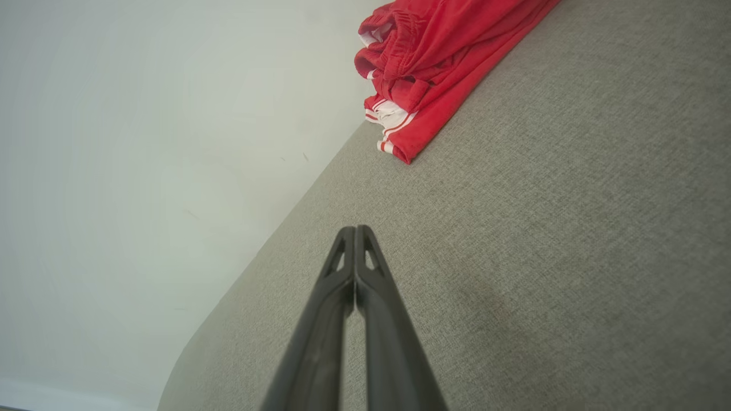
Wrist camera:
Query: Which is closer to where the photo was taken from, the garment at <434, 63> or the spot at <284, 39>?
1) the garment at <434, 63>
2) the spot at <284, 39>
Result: 1
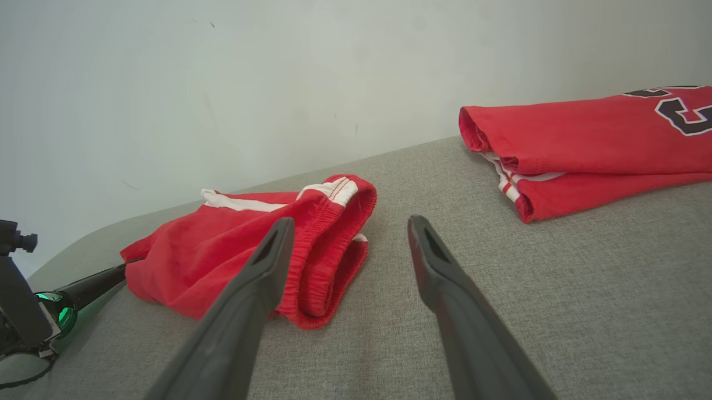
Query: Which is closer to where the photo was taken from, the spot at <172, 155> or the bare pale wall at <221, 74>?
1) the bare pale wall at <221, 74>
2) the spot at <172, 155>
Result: 1
